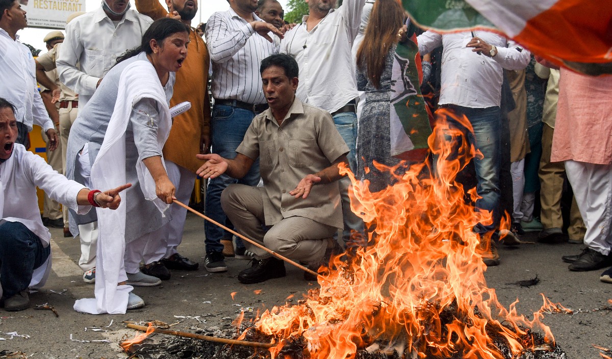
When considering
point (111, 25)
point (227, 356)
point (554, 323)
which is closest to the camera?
point (227, 356)

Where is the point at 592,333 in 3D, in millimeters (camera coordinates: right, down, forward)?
(1733, 934, 3584)

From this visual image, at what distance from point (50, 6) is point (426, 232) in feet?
60.0

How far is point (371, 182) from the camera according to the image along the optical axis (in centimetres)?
573

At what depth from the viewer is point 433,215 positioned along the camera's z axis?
4.17m

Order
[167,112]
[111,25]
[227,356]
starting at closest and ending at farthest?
[227,356]
[167,112]
[111,25]

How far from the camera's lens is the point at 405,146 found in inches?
220

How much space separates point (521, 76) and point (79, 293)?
5030 millimetres

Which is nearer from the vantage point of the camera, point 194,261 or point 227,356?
point 227,356

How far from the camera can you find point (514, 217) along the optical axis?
6695mm

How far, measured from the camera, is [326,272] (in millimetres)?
4789

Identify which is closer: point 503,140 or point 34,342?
point 34,342

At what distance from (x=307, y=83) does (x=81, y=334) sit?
3.10m

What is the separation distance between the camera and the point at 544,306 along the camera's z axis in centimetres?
411

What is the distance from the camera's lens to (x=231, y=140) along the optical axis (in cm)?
547

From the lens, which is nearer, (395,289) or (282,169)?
(395,289)

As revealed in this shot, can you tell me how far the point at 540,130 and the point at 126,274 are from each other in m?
4.70

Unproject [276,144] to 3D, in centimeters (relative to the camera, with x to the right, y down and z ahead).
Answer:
(-26, -30, 508)

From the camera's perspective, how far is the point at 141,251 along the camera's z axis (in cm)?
488

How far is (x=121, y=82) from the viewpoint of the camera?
4.44m

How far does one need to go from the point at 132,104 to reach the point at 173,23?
77cm

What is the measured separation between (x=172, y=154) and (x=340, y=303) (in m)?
2.37

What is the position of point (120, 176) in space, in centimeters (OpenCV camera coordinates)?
(-136, -2, 434)
